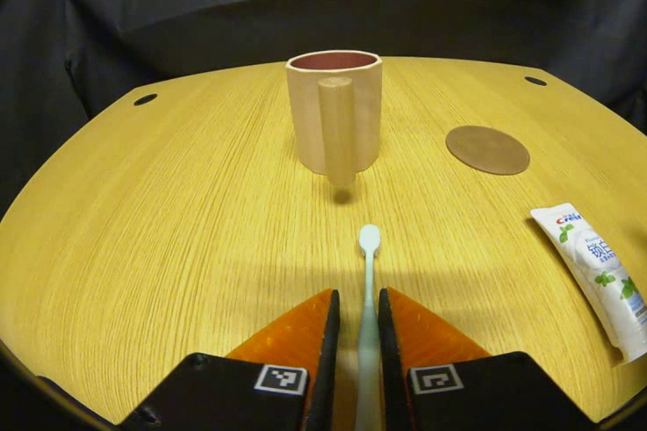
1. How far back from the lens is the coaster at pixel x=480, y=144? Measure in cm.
26.1 cm
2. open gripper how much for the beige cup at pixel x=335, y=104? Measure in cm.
6.6 cm
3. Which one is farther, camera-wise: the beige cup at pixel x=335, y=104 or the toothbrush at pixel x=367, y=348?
The beige cup
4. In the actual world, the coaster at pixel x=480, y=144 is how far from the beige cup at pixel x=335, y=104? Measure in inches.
6.6 in
